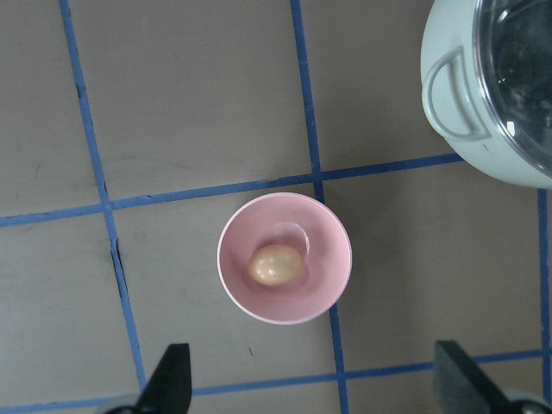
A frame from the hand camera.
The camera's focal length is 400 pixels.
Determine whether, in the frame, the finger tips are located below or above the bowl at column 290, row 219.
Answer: below
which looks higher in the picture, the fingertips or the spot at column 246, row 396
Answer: the fingertips
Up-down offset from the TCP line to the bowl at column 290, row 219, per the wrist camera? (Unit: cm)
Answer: up by 1.6 cm
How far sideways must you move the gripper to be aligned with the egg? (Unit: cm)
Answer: left by 1.4 cm
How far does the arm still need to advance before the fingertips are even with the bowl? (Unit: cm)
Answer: 27.9 cm
